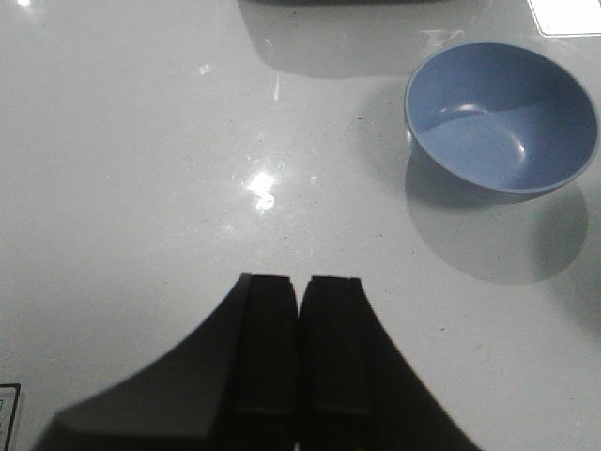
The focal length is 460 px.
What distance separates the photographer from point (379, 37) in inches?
17.46

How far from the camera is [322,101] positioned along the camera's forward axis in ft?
1.334

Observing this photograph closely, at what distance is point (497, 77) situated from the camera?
0.376 metres

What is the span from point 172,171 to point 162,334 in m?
0.130

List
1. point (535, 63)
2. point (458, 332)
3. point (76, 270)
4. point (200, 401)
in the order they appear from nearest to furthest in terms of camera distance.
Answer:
point (200, 401)
point (458, 332)
point (76, 270)
point (535, 63)

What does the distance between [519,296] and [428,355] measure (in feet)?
0.259

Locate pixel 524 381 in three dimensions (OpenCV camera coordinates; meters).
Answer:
(0.143, 0.113, 0.298)

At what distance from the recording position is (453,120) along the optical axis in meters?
0.392

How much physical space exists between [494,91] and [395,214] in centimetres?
13.7

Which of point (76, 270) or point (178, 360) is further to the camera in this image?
point (76, 270)

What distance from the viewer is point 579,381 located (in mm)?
297

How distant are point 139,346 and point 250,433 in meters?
0.263

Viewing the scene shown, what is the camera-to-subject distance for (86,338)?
0.311 metres

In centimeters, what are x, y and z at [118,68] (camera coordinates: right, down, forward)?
(-16.8, -12.5, 42.6)

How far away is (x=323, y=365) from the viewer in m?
0.081

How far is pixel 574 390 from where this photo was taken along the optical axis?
295 mm

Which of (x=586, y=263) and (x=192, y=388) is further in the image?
(x=586, y=263)

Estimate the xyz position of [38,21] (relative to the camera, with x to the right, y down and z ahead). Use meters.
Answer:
(-0.259, -0.180, 0.456)

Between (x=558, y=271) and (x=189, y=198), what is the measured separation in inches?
10.94

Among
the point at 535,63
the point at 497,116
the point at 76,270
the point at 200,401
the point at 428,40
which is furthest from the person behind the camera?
the point at 428,40

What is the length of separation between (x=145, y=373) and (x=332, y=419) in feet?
0.100

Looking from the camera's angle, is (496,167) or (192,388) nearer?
(192,388)

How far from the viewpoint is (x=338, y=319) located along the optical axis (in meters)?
0.095
